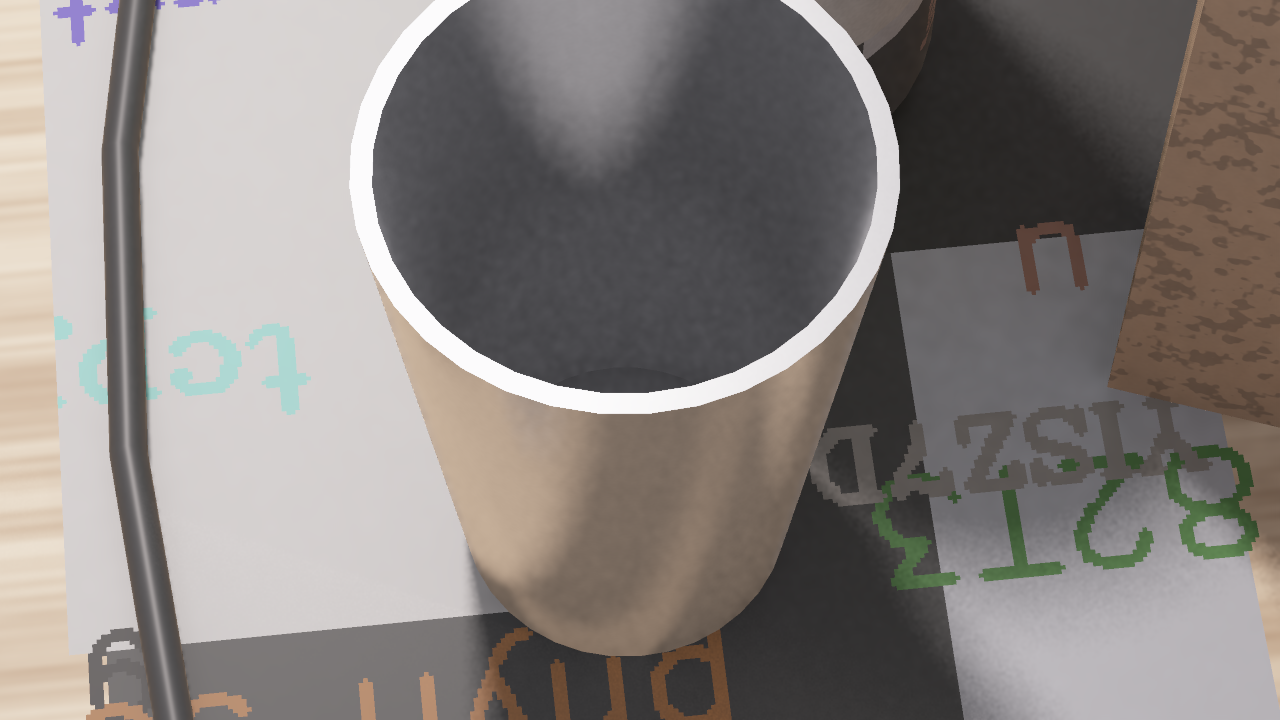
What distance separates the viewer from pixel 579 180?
0.573 meters

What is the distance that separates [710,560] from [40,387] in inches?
4.91

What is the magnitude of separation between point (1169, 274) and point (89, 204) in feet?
0.592

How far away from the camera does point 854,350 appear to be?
62.4 centimetres

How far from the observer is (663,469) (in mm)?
518

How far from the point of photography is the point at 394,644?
600mm

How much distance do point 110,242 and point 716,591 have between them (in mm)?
121

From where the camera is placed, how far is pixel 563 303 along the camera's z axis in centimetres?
59.8

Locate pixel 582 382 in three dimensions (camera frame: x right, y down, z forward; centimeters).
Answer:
(-0.9, 0.4, 61.6)

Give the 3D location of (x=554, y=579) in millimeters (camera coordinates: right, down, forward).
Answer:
(-13, 33, 569)

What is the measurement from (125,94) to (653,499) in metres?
0.154

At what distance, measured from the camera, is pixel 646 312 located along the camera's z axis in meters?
0.604

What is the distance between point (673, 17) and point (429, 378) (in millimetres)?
64

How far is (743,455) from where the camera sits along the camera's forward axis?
1.719 feet

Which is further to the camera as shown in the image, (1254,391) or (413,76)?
(1254,391)

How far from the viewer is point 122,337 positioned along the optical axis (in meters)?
0.618

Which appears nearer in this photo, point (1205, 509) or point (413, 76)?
point (413, 76)

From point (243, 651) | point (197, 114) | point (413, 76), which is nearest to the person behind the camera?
point (413, 76)

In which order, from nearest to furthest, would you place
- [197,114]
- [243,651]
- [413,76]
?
[413,76]
[243,651]
[197,114]

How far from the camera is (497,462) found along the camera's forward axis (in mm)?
529

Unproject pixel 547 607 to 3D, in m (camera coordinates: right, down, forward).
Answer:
(-0.014, 0.038, 0.584)

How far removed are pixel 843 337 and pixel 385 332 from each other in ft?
0.434
